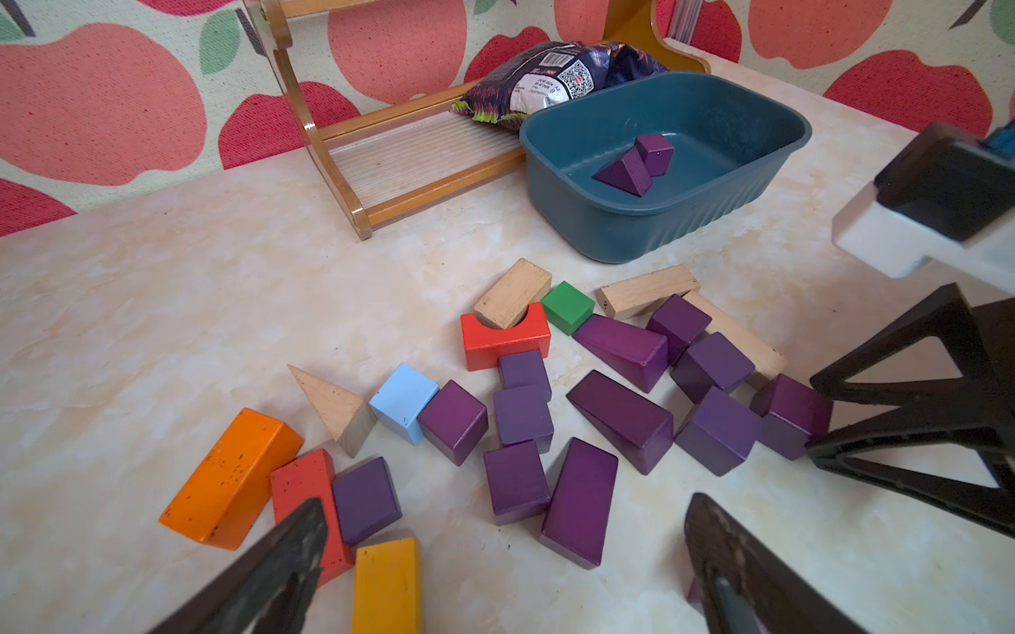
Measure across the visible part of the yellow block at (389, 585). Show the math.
Actual size ≈ 3.1 cm
Edges: (355, 585), (421, 585)
Size in pixels = 421 − 355 = 66 px
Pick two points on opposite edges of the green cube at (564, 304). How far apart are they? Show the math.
Actual size ≈ 3.3 cm
Edges: (551, 292), (584, 322)
Size in pixels = √((584 − 551)² + (322 − 292)²) = 45 px
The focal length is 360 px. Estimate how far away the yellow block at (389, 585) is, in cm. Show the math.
Distance = focal length × actual size / size in pixels = 360 × 3.1 / 66 = 16.9 cm
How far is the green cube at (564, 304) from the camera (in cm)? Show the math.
Distance = focal length × actual size / size in pixels = 360 × 3.3 / 45 = 26.4 cm
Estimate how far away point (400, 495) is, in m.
0.204
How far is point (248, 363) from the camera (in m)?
0.258
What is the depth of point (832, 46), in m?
0.504
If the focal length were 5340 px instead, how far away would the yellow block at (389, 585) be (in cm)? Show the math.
Distance = focal length × actual size / size in pixels = 5340 × 3.1 / 66 = 250.8 cm
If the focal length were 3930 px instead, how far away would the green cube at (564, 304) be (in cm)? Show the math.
Distance = focal length × actual size / size in pixels = 3930 × 3.3 / 45 = 288.2 cm
